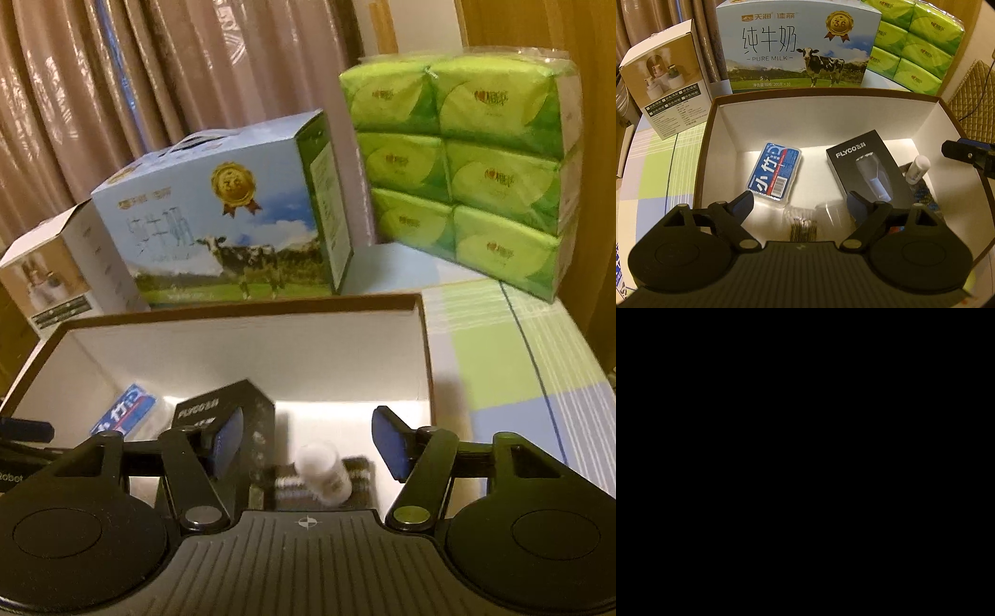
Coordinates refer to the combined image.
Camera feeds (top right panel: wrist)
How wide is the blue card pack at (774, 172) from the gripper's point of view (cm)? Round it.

5 cm

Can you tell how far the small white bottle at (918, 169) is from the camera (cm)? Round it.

20 cm

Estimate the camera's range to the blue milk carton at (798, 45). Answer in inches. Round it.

9 in

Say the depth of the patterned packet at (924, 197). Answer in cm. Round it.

20 cm

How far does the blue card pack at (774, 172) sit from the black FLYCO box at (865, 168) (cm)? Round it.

11 cm

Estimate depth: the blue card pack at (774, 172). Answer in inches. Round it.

8 in

